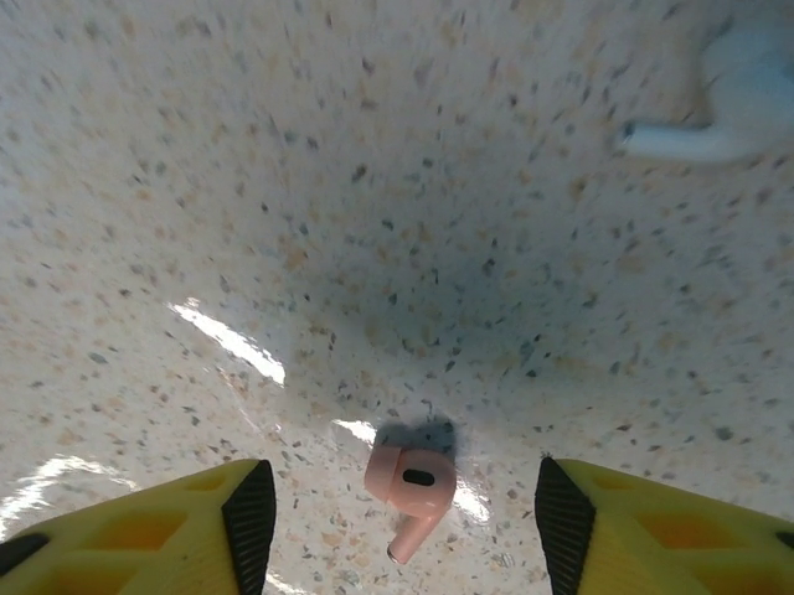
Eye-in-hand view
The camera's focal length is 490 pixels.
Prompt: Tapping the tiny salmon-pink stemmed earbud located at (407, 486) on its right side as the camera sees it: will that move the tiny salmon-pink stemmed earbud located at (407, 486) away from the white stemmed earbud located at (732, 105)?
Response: yes

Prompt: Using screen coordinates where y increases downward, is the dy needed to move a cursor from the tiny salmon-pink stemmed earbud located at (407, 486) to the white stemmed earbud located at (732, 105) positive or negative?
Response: negative

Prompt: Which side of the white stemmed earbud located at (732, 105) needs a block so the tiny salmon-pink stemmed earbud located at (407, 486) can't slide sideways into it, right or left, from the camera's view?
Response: left

